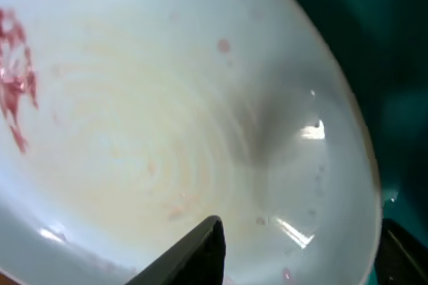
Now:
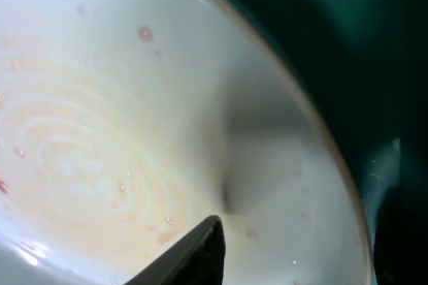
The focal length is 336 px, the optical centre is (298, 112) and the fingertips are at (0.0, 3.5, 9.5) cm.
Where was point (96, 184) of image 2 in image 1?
[125, 160]
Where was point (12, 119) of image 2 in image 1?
[64, 90]
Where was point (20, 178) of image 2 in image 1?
[47, 141]
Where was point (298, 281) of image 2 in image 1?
[289, 268]
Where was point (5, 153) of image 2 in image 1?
[42, 117]
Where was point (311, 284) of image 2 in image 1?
[303, 272]
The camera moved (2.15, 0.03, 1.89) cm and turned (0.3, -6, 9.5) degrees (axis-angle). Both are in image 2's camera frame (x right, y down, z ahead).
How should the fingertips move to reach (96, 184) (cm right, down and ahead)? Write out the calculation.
Match in image 1: (125, 160)
Lens distortion: small
Without the rotation = (125, 160) rotated by (-0.3, 6, -9.5) degrees = (177, 183)
Parallax in x = 177 - 96 = 81 px
Pixels from centre = 177 - 298 = -121 px
Depth = (focal length * move right - pixels from centre * move ahead) / parallax = (336 * 2.15 - (-121) * 1.89) / 81 = (722.4 - (-228.69)) / 81 = 951.09 / 81 = 11.7 cm
Right of the camera = (x - centre x) * depth / focal length = (96 - 298) * 11.7 / 336 = -7.0 cm
Down from the camera = (y - centre y) * depth / focal length = (184 - 112) * 11.7 / 336 = 2.5 cm
From the fingertips = (right, down, depth) - fingertips = (-7.0, 2.5, 11.7) - (0.0, 3.5, 9.5) = (-7.0, -1.0, 2.2) cm
Would closing now pinch that exact spot? no
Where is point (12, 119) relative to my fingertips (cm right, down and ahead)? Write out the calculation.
Match in image 1: (64, 90)
Lens distortion: small
Without the rotation = (64, 90) rotated by (-0.3, 6, -9.5) degrees = (113, 127)
Parallax in x = 113 - 12 = 101 px
Pixels from centre = 113 - 298 = -185 px
Depth = (focal length * move right - pixels from centre * move ahead) / parallax = (336 * 2.15 - (-185) * 1.89) / 101 = (722.4 - (-349.65)) / 101 = 1072.05 / 101 = 10.6 cm
Right of the camera = (x - centre x) * depth / focal length = (12 - 298) * 10.6 / 336 = -9.0 cm
Down from the camera = (y - centre y) * depth / focal length = (119 - 112) * 10.6 / 336 = 0.2 cm
From the fingertips = (right, down, depth) - fingertips = (-9.0, 0.2, 10.6) - (0.0, 3.5, 9.5) = (-9.0, -3.3, 1.1) cm
Would closing now pinch that exact spot? no
